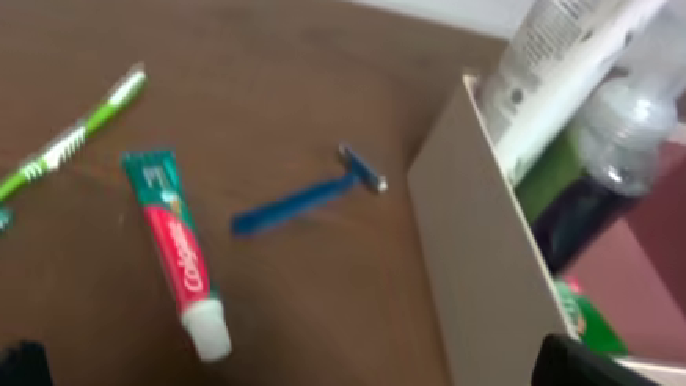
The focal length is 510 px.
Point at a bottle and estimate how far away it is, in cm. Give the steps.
Position in the image: (592, 176)
Edge pixels: (579, 112), (657, 176)
Size in pixels = √((657 - 579)² + (176 - 112)²) = 101 px
Real size ≈ 5.6 cm
Depth = focal length · real size / size in pixels = 510 · 5.6 / 101 = 28.3 cm
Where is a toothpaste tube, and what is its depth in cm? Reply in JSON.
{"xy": [153, 168], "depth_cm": 31.4}
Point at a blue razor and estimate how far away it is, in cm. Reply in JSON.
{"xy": [267, 215], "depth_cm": 31.6}
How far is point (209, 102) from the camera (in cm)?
39.2
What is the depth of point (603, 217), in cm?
28.7
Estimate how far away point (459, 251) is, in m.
0.286
